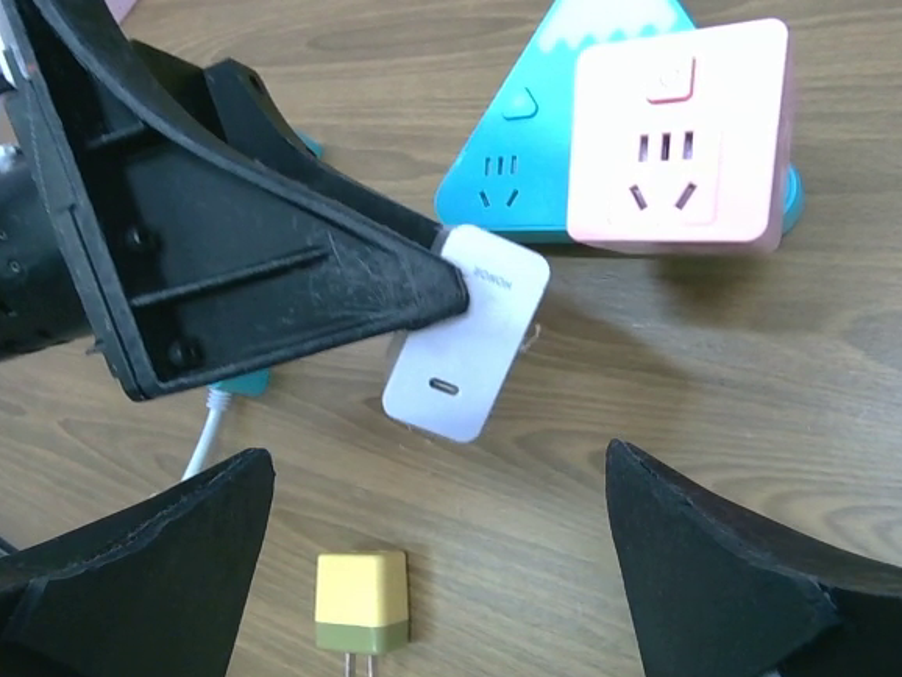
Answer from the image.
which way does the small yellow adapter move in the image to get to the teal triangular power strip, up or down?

up

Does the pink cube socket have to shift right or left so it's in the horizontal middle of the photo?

left

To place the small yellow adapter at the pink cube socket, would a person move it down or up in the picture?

up

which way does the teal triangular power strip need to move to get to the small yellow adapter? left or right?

left

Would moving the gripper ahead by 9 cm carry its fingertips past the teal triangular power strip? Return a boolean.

False

